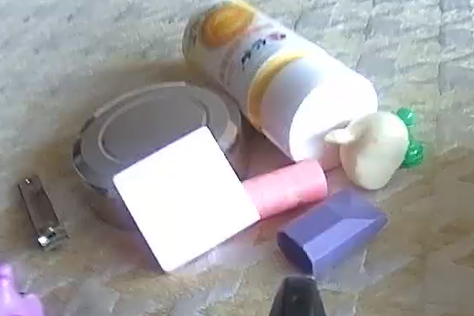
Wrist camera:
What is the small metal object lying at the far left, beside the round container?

A nail clipper

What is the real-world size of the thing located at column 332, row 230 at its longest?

39 mm

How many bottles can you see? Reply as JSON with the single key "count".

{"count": 1}

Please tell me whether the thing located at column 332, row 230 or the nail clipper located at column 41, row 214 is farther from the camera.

The nail clipper

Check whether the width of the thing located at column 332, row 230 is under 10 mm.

No

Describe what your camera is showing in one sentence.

A white and orange bottle, a round metal tin, a white square, a pink cylinder, a purple block-like object, a cream toy with green ends and a nail clipper lie on a pale, patterned fabric surface.

